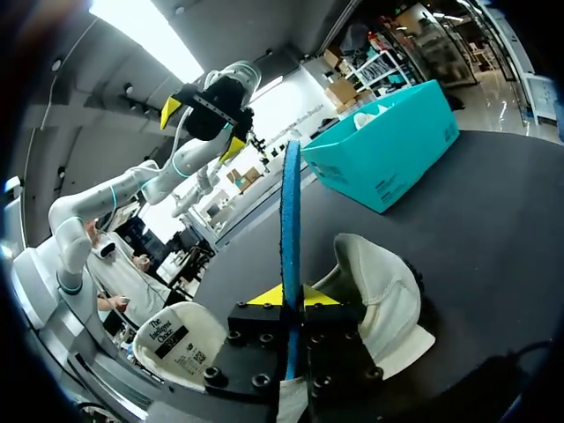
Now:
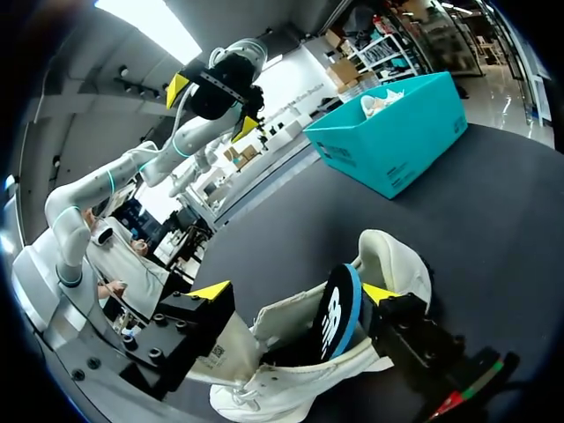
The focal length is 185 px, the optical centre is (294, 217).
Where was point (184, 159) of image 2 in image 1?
[184, 179]
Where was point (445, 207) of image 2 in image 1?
[436, 216]
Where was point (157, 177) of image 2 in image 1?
[158, 196]
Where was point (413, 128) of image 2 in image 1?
[401, 139]
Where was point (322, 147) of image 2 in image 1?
[316, 167]
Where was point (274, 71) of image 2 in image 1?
[275, 93]
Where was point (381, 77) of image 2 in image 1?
[378, 95]
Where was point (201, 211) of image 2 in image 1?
[204, 233]
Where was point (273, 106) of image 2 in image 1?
[274, 128]
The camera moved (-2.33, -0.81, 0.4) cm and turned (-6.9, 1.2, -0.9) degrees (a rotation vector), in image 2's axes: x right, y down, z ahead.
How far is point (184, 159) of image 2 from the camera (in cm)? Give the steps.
Same point in image 1: (184, 179)
Lens distortion: too large to triangulate
Depth by eye ≈ 49.9 cm
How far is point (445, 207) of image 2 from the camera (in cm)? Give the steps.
Same point in image 1: (436, 216)
Lens distortion: too large to triangulate
Depth by eye ≈ 19.8 cm
